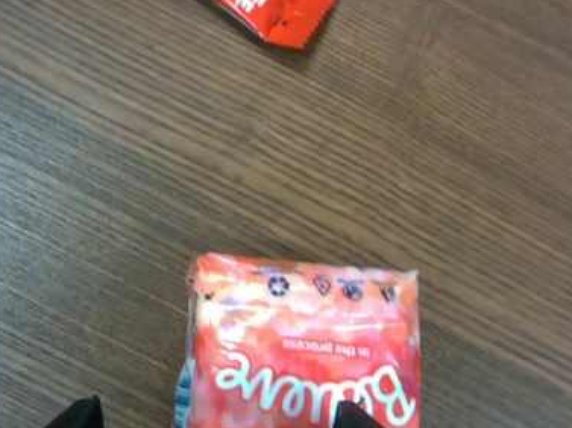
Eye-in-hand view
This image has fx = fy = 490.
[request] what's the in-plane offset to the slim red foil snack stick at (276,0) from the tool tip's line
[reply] 18 mm right / 76 mm up
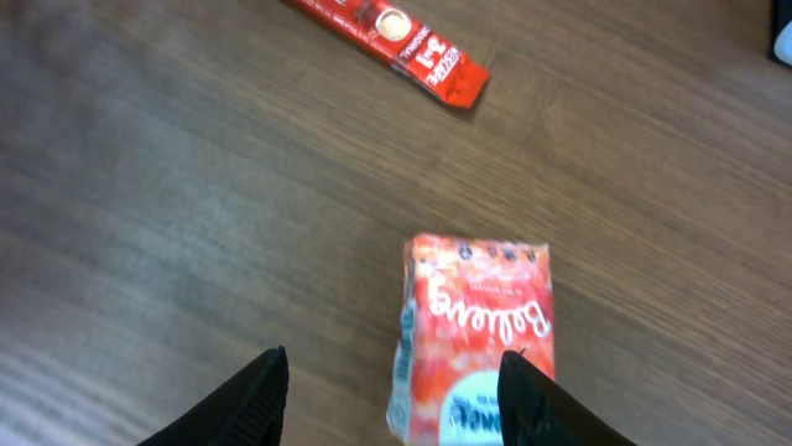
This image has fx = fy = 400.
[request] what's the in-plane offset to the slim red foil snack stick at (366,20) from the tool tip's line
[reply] 13 mm left / 79 mm up
